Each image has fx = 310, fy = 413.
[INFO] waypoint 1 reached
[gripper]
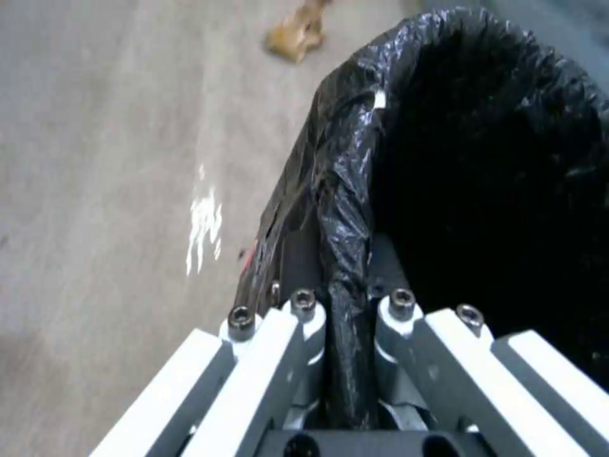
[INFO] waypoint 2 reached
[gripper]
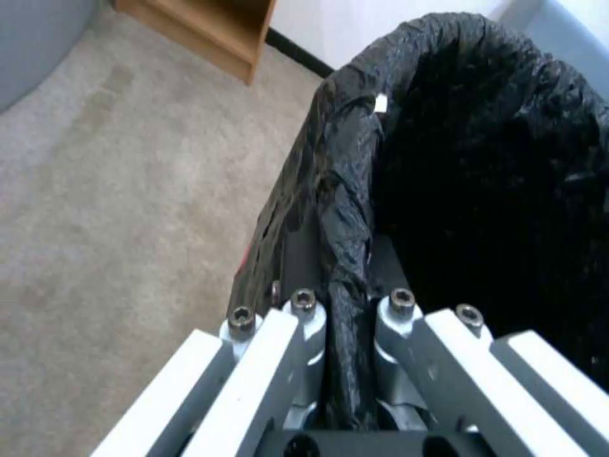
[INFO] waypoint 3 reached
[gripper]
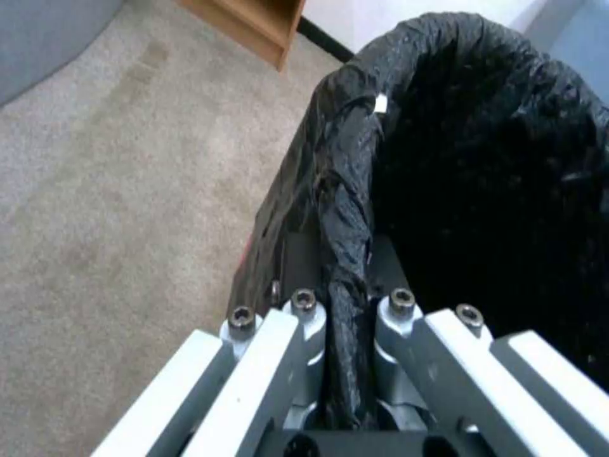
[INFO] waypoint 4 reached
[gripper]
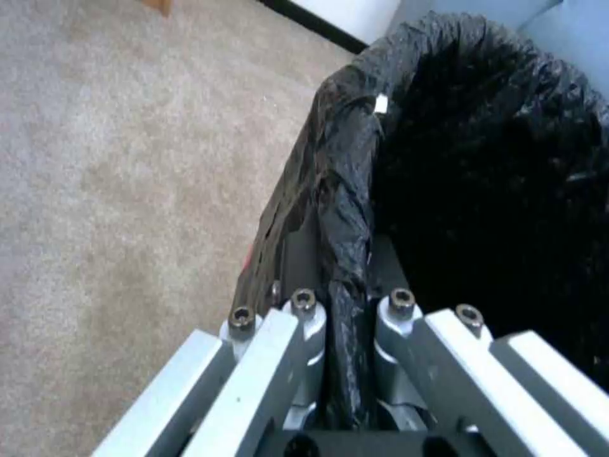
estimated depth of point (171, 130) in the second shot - 70.5 cm
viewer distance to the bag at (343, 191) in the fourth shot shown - 9.3 cm
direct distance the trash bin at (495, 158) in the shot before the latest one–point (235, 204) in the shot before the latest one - 47.3 cm
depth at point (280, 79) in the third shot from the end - 110.5 cm
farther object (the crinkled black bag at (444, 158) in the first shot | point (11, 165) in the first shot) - point (11, 165) in the first shot
